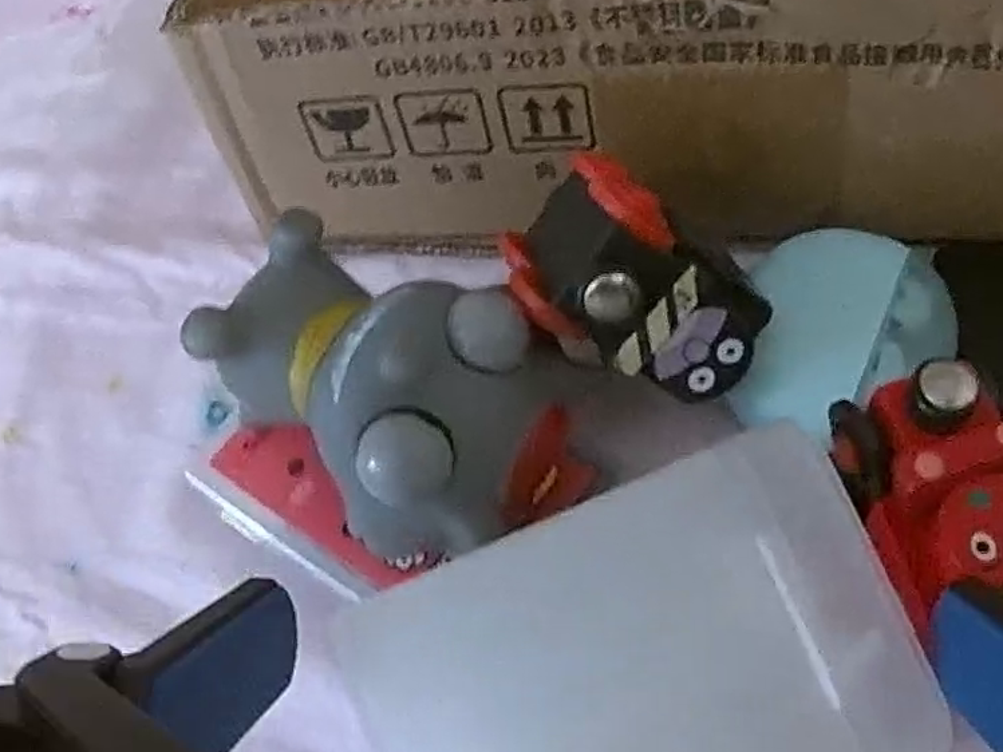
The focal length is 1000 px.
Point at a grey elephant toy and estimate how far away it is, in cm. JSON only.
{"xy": [427, 394], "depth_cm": 17.1}
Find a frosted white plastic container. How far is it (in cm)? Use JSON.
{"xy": [688, 667], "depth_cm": 14.0}
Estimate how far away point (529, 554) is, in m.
0.15
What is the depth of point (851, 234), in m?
0.22
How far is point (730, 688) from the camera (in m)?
0.14
